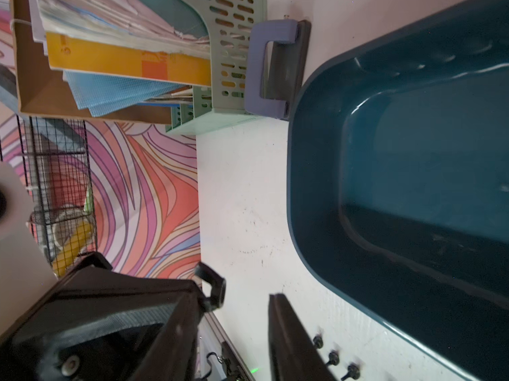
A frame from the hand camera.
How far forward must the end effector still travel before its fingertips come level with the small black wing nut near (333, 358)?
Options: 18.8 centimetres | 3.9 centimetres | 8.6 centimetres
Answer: 8.6 centimetres
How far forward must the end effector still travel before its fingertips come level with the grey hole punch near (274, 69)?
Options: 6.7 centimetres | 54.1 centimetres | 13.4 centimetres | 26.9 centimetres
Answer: 26.9 centimetres
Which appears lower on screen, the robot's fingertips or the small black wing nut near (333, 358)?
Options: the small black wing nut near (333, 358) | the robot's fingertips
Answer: the small black wing nut near (333, 358)
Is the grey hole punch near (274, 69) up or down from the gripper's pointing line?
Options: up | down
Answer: up
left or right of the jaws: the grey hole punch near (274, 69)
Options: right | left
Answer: right
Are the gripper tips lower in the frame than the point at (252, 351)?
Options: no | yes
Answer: no
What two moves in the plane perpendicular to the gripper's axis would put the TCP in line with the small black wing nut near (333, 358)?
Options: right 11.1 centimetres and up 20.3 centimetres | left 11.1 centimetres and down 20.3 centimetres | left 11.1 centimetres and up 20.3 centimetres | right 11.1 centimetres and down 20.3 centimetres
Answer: right 11.1 centimetres and down 20.3 centimetres
